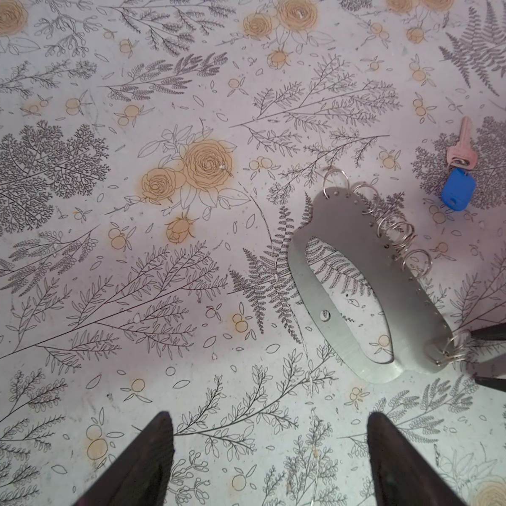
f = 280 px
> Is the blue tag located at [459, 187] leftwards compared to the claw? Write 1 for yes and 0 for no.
0
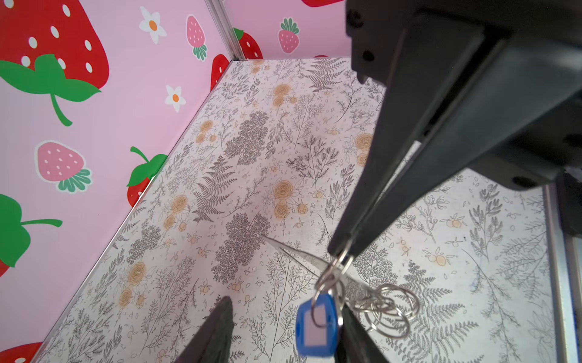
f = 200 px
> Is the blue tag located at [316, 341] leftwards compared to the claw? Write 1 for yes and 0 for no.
0
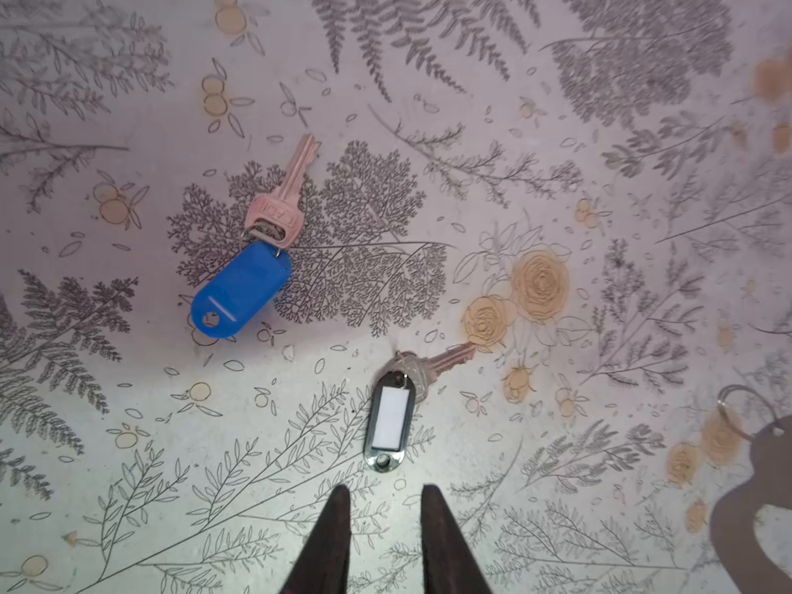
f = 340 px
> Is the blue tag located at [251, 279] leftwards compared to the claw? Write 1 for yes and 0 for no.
1
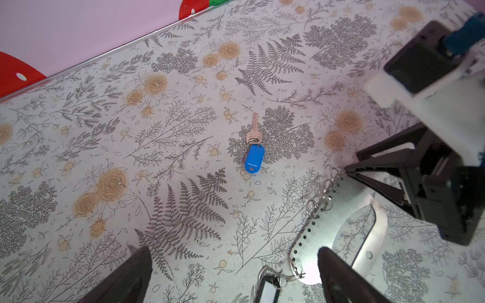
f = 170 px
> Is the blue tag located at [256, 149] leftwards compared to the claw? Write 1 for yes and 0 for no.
0
